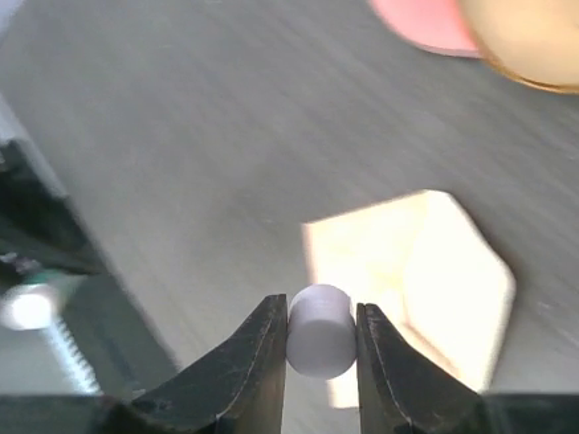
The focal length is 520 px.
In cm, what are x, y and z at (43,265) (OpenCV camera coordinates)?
(-13.2, 2.6, 28.8)

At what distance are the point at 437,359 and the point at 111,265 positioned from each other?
374mm

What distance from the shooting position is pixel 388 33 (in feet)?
1.469

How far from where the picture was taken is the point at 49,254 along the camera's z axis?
0.287 m

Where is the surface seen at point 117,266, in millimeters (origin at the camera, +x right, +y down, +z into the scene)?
(-189, 55, 584)

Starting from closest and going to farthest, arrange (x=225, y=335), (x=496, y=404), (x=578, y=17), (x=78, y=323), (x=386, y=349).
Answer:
(x=496, y=404) < (x=386, y=349) < (x=578, y=17) < (x=225, y=335) < (x=78, y=323)

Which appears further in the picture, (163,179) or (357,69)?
(163,179)

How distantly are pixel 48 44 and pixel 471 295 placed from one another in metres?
0.613

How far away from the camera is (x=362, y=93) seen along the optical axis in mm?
454

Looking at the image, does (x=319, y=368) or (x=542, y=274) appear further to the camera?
(x=542, y=274)

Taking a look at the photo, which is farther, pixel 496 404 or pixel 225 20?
pixel 225 20

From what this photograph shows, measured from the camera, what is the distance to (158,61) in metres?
0.589

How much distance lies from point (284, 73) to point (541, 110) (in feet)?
0.770

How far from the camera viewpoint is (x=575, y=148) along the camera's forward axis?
35.8 cm

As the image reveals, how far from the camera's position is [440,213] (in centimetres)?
40.0

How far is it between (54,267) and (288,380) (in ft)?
0.782

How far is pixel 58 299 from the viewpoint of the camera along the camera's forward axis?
10.64 inches

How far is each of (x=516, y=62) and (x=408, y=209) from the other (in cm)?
13.4

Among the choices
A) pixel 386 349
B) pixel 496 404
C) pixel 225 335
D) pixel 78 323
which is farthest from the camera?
pixel 78 323

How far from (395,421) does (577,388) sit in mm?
344

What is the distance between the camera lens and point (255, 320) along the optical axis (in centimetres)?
12.4

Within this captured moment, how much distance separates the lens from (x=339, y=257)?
1.452 feet

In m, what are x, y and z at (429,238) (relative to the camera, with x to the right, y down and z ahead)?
(0.111, 0.017, 0.403)
